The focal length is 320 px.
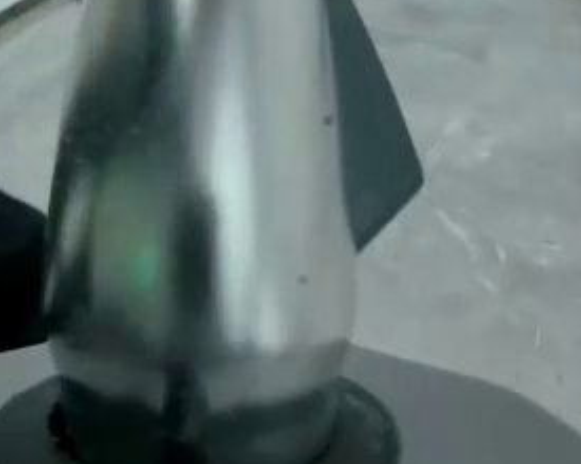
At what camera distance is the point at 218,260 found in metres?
0.067

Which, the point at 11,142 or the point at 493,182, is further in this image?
the point at 11,142

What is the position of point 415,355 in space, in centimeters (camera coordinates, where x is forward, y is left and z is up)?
(36.1, -13.9, -13.7)

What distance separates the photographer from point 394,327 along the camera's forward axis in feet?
1.233

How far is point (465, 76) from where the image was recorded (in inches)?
22.85

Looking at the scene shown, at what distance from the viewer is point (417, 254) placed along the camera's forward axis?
16.40 inches

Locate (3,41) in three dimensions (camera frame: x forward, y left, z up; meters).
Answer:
(0.987, 1.422, 0.925)

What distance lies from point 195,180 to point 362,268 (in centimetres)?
36.8

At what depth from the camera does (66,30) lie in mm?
910

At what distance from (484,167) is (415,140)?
0.378 ft

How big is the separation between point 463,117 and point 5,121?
1.092m

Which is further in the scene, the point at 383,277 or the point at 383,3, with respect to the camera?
the point at 383,3

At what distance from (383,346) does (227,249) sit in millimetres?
345

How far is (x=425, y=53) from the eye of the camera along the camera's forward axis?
0.625m

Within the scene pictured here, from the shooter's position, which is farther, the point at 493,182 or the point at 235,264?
the point at 493,182

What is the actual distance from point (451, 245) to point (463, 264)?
0.094 feet

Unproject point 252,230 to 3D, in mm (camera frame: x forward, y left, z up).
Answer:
(69, 8, 0)

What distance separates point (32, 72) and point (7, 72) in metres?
0.199

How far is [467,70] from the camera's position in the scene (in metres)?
0.593

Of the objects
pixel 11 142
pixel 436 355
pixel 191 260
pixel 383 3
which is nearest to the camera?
pixel 191 260

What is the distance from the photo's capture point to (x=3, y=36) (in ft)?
3.361

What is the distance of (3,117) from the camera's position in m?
0.626

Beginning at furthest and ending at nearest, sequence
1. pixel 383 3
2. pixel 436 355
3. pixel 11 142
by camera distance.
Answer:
pixel 383 3 > pixel 11 142 > pixel 436 355
